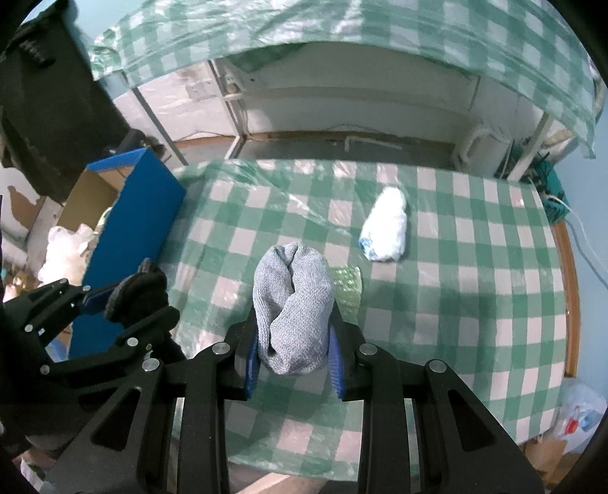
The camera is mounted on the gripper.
* **camera-to-surface at column 458, row 112 distance:** 550 mm
* **camera-to-surface at column 190, row 223 distance:** 307 mm
* **Euclidean distance the surface at column 135, row 110 to the surface at column 190, row 223:** 1030 mm
* **range the surface at column 458, row 112 to the surface at column 446, row 121:** 64 mm
* **the surface at column 380, row 300 → the surface at column 119, row 173 length:** 453 mm
* **depth to the surface at column 446, row 121:** 611 mm
* **the surface at column 119, row 173 z distance from camera:** 317 mm
* **range to the surface at column 135, row 110:** 811 mm
